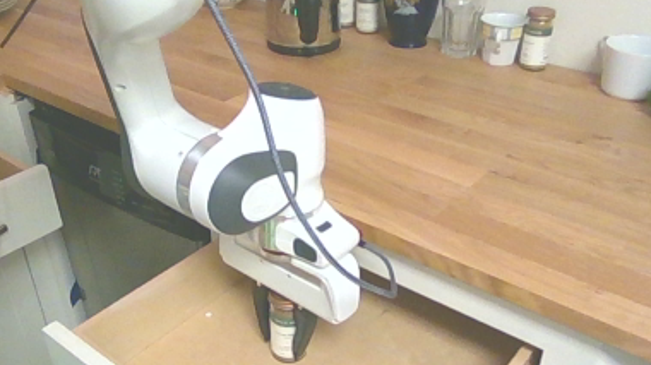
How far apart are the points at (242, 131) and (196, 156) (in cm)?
5.1
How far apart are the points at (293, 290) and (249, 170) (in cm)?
20.8
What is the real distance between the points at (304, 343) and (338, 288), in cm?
14.1
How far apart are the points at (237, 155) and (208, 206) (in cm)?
5.6
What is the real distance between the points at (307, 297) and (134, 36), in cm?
36.4
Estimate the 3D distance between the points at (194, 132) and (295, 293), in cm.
23.1
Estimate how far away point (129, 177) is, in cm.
69.9
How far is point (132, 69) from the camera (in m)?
0.620
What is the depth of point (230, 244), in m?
0.833
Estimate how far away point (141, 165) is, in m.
0.679
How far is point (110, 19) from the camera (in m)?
0.518
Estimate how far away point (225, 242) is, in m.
0.839
